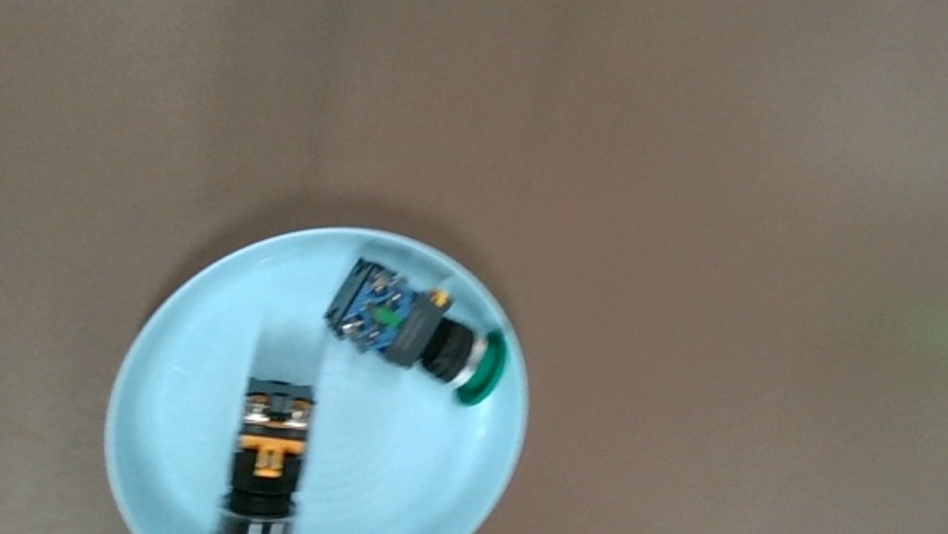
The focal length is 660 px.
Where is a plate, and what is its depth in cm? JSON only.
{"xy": [410, 466], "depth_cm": 33.5}
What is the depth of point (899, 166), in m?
0.401
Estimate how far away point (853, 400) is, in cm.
43.9
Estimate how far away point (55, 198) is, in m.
0.253
